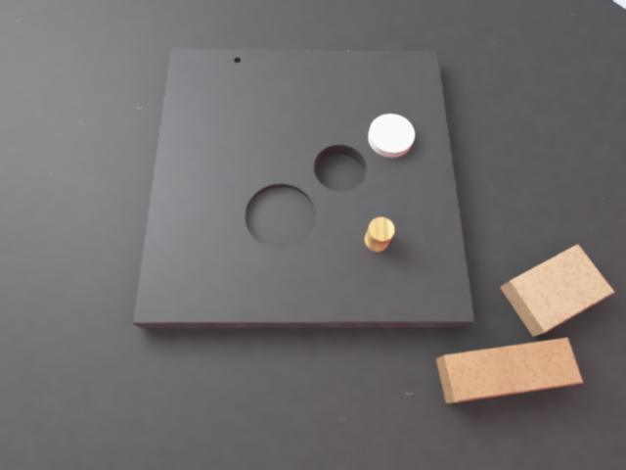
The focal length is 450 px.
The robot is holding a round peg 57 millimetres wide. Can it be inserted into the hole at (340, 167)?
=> No.
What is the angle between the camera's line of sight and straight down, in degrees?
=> 22
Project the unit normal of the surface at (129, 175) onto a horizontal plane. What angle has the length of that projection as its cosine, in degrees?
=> 90
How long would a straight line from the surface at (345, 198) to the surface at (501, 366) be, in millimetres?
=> 135
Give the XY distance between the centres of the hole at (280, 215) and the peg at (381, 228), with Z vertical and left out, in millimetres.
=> 63
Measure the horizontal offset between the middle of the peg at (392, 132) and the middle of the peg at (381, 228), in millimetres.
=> 76
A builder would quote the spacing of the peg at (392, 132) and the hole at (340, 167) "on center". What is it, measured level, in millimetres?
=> 42
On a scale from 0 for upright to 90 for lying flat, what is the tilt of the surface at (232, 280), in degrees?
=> 90
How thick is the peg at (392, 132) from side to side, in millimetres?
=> 30
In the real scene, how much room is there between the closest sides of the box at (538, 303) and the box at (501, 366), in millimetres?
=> 5
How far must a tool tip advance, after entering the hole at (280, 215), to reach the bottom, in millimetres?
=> 5
